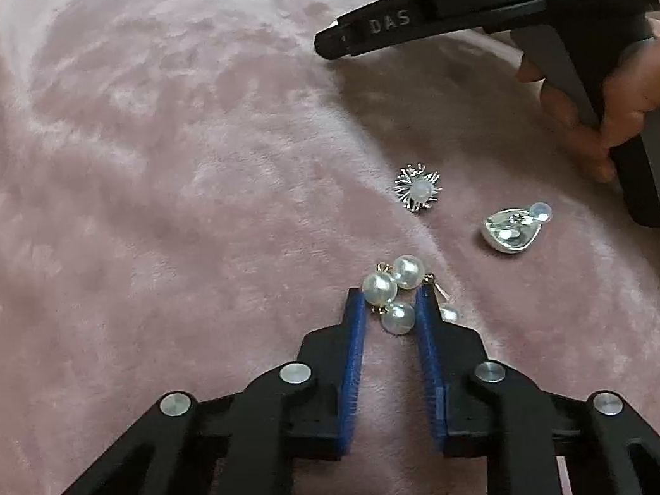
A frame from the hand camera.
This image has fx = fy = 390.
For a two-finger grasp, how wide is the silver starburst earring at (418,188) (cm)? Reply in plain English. A grasp on the silver starburst earring at (418,188) requires a jaw opening of about 2 centimetres.
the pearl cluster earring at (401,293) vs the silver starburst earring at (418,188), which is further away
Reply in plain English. Of the pair the pearl cluster earring at (401,293) and the silver starburst earring at (418,188), the one farther out is the silver starburst earring.
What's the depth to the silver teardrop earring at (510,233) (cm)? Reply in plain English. The silver teardrop earring at (510,233) appears at a camera distance of 15 centimetres.
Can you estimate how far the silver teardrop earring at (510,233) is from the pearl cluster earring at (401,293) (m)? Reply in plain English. The distance separating the pearl cluster earring at (401,293) and the silver teardrop earring at (510,233) is roughly 0.05 metres.
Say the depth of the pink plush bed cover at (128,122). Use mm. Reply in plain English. Measured from the camera, the pink plush bed cover at (128,122) is 132 millimetres away.
